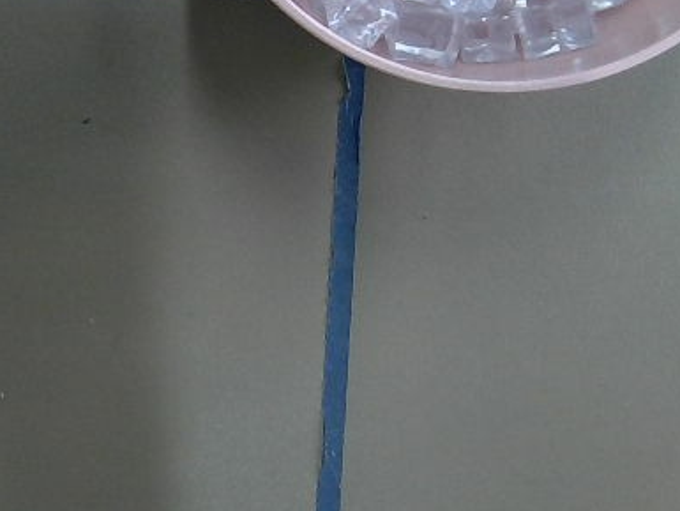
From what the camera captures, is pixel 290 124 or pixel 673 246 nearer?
pixel 290 124

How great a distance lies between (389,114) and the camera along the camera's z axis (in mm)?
341

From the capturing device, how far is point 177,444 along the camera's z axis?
1.152 ft

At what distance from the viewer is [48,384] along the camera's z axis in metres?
0.342

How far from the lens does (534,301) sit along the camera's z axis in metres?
0.358

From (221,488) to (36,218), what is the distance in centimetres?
14.0

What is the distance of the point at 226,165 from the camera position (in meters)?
0.337

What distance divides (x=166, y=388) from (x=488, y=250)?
0.487ft

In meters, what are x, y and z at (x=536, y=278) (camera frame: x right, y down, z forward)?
(0.083, 0.009, 0.357)

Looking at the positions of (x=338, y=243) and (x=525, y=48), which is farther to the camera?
(x=338, y=243)

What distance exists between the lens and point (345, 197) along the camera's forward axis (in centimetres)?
34.4

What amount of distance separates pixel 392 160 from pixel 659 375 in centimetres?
14.8

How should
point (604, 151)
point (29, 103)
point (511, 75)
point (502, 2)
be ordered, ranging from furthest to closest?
point (604, 151)
point (29, 103)
point (502, 2)
point (511, 75)

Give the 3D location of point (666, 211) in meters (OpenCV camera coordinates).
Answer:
(0.138, -0.019, 0.359)

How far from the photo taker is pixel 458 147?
1.135ft

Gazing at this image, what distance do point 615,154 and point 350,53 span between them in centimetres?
15.3

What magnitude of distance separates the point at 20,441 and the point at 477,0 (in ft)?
0.841

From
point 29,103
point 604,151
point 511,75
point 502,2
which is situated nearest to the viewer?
point 511,75

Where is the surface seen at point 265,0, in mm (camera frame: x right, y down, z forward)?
(-30, -105, 330)

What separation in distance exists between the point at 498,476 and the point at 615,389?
0.062 m

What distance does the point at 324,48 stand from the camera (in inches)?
13.19

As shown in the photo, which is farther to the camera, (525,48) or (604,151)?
(604,151)

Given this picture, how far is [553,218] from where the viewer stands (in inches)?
13.94
